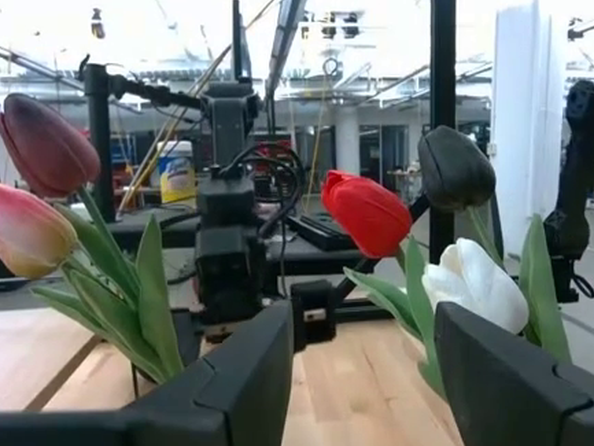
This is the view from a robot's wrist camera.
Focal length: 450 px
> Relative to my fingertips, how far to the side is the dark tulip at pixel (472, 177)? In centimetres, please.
7.2 to the right
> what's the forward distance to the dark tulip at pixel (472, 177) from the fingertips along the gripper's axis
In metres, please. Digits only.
0.150
